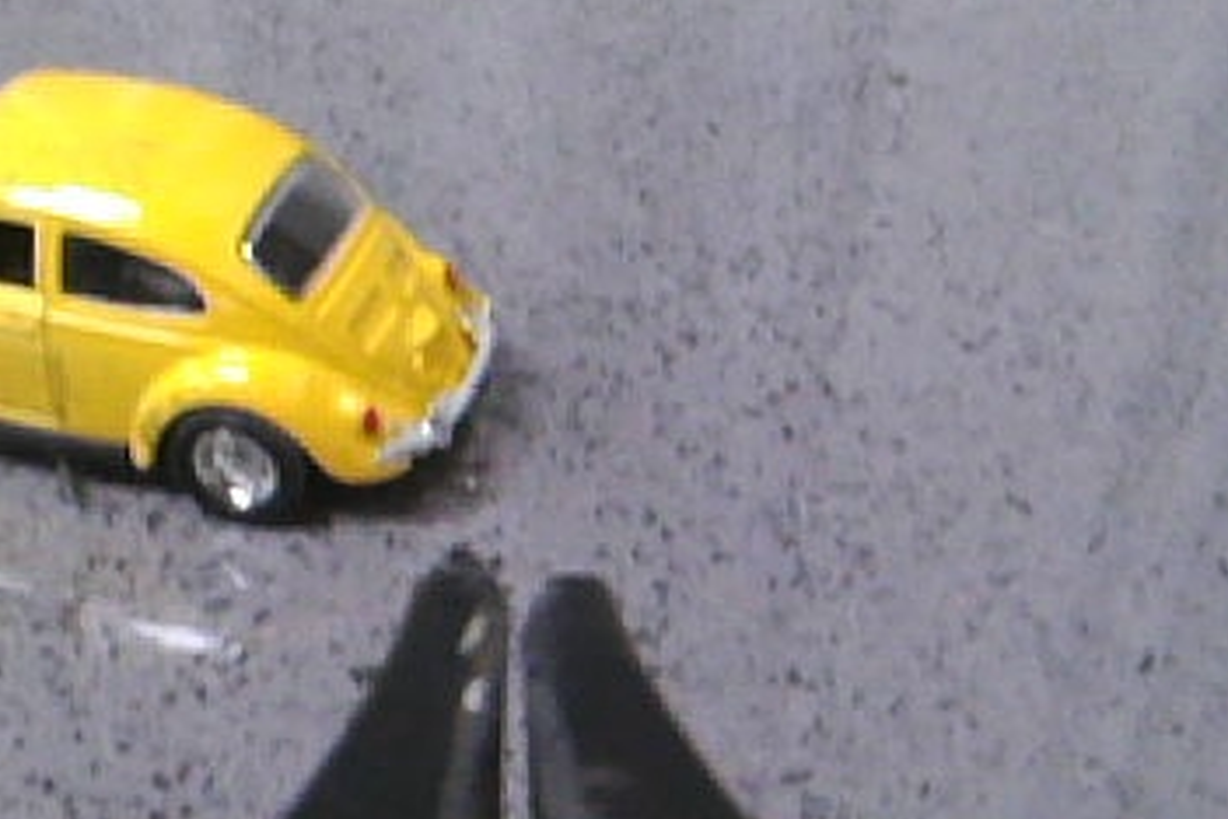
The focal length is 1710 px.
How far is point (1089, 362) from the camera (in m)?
0.254
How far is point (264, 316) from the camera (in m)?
0.211
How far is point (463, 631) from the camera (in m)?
0.101
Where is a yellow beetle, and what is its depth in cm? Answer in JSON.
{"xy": [117, 260], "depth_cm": 21.1}
